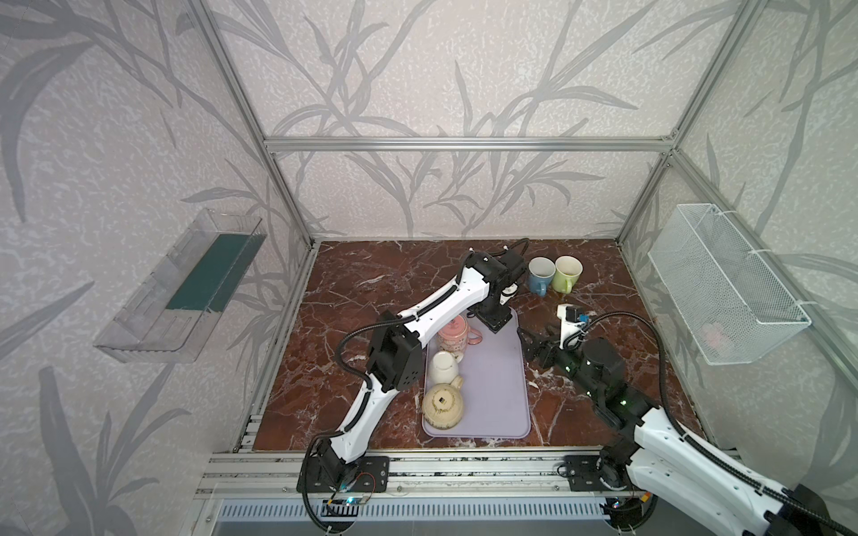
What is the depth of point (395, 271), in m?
1.153
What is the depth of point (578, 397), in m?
0.872
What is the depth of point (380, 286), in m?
1.103
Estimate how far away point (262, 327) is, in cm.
100.5
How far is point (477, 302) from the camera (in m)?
0.651
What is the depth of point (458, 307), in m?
0.609
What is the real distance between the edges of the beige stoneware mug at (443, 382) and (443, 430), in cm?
10.7
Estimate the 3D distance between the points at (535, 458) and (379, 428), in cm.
38.5
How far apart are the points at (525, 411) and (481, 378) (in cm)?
13.7
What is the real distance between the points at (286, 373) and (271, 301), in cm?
25.3
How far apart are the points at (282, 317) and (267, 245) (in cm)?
24.3
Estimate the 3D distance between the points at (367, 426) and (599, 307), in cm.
78.4
